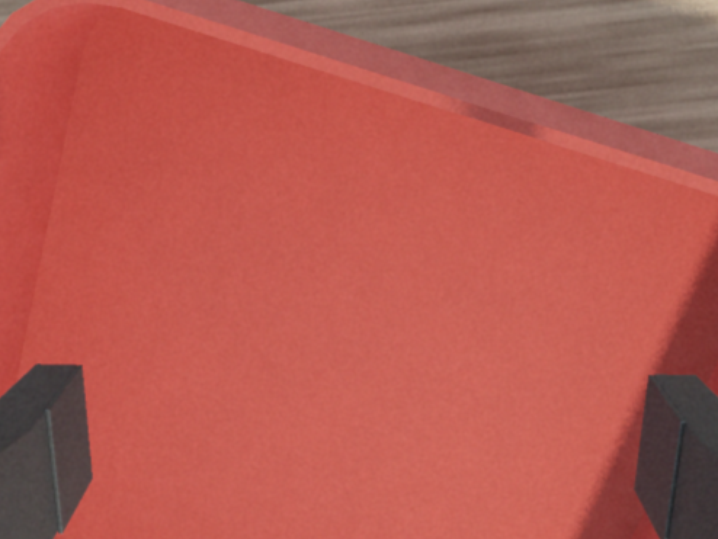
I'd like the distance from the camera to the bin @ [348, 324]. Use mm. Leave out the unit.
284
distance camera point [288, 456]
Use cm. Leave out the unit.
30.0
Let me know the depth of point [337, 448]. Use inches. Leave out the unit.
11.7
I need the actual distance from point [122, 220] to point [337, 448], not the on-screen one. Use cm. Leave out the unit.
10.0
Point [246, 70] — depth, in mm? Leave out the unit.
260
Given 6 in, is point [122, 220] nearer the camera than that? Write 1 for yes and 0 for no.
0
